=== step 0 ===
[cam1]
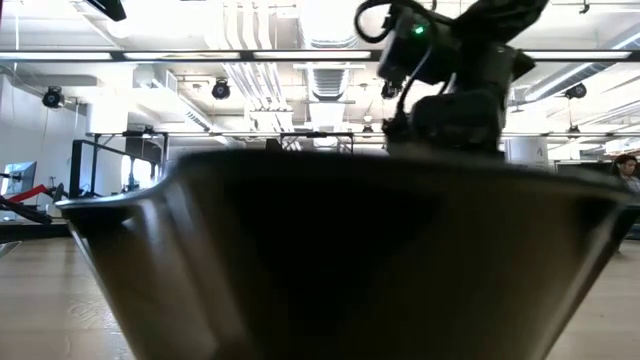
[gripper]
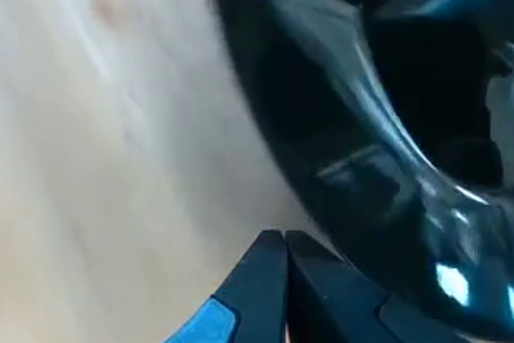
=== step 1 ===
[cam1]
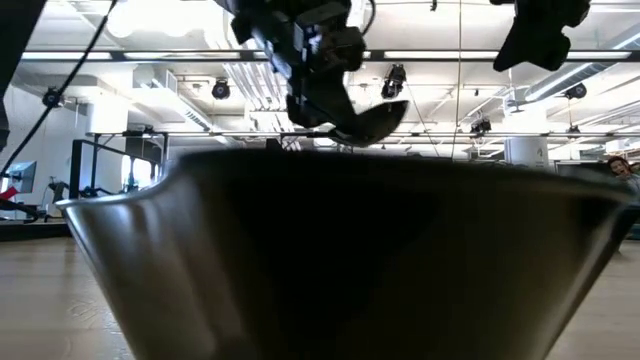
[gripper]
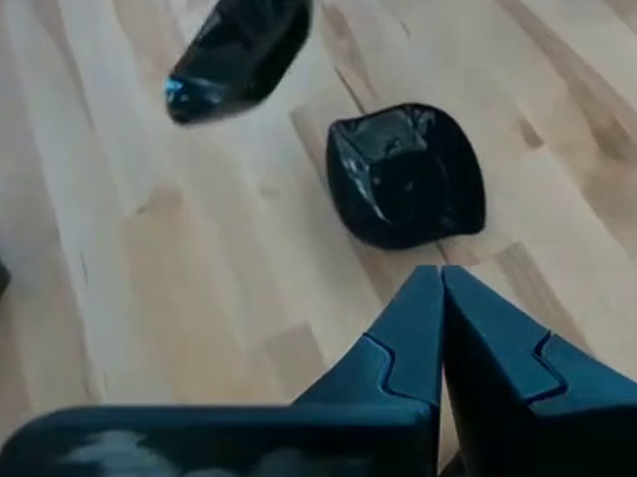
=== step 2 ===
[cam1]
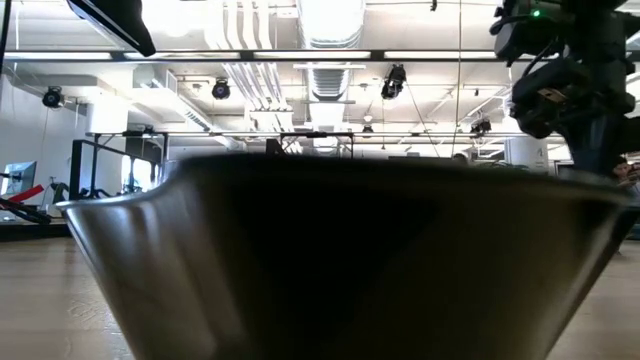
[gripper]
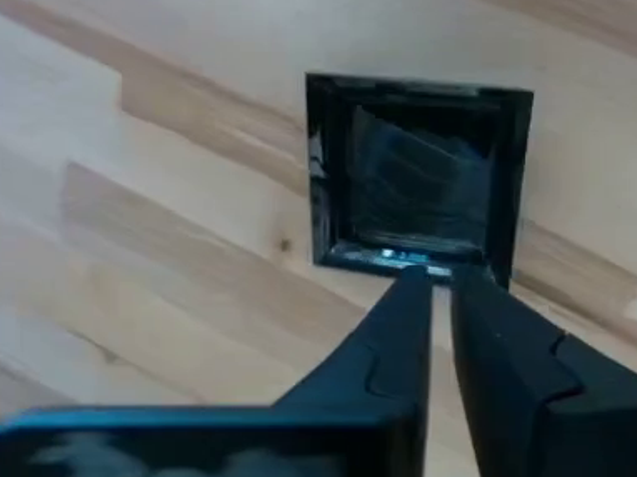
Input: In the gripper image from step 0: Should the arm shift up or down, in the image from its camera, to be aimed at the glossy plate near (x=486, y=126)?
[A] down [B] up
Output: [B]
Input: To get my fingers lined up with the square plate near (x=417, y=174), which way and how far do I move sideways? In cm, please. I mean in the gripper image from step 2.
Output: left 0.5cm
